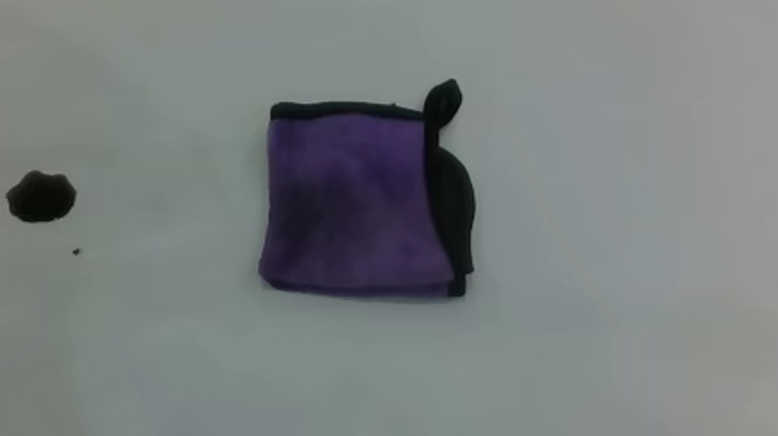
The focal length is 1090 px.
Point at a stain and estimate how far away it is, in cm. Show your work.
Pixel: (42, 197)
Opposite edges: (6, 196), (76, 196)
Apparent size = 76 - 6 = 70 px
Actual size: about 4.0 cm
Distance = focal length * actual size / apparent size = 1090 * 4.0 / 70 = 62.3 cm
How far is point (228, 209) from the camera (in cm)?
59.5
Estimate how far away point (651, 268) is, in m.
0.554
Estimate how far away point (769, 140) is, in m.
0.588
